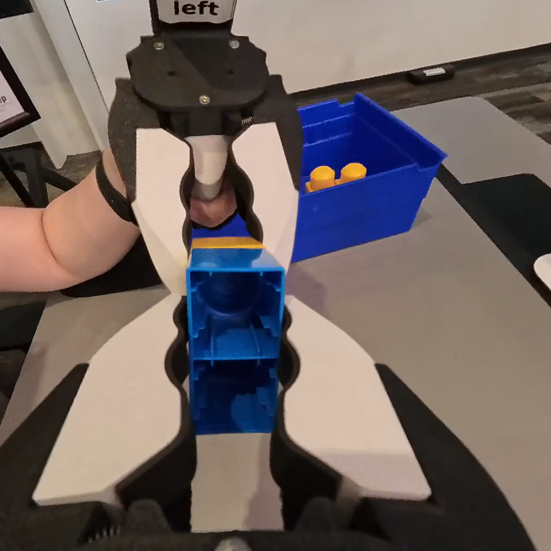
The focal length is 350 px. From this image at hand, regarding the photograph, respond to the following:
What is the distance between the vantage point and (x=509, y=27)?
112.06 inches

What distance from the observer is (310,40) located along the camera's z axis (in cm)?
264.4

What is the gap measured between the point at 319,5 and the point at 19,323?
9.041 ft

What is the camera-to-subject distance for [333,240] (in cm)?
45.1

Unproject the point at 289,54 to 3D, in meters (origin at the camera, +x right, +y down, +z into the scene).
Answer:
(0.059, -1.495, 2.665)

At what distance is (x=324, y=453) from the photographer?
0.067 meters

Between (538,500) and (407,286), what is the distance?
22.3 cm

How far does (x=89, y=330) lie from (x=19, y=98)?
0.682 meters

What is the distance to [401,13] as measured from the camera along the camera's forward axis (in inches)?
104.63

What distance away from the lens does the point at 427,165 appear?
43.6cm

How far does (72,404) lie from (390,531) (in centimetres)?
7.0

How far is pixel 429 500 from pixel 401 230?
44.8 cm

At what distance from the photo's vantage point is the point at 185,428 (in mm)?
69

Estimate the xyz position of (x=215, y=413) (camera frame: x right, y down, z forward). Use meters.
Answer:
(-0.024, 0.054, 0.126)

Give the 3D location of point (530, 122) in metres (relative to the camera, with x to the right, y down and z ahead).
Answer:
(1.396, -0.816, 2.253)

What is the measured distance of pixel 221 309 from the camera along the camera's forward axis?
0.442 ft

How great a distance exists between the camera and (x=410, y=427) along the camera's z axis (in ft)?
0.248

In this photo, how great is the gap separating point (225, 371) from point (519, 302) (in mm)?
371
